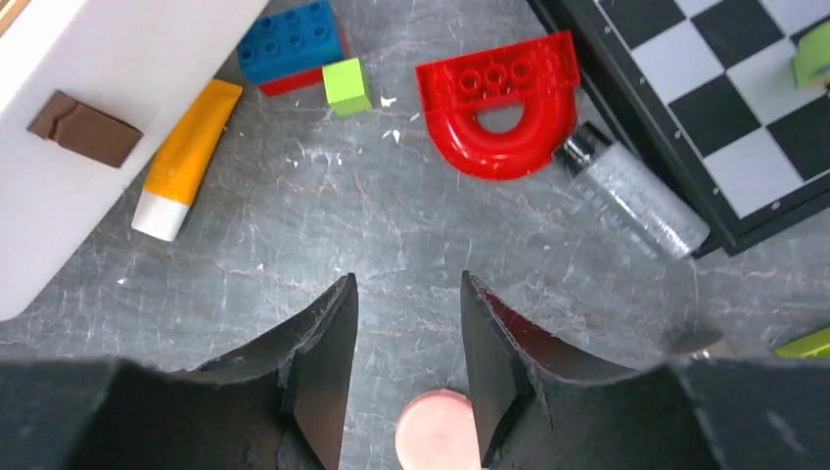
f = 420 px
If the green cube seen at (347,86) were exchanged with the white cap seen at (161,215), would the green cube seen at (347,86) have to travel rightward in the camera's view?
No
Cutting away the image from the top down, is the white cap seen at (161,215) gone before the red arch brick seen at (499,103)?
No
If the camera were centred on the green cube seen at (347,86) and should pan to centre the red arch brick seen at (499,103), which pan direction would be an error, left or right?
Left
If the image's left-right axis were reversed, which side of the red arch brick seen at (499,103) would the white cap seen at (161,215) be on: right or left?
Right
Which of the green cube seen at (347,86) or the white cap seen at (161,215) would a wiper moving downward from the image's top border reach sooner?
The green cube
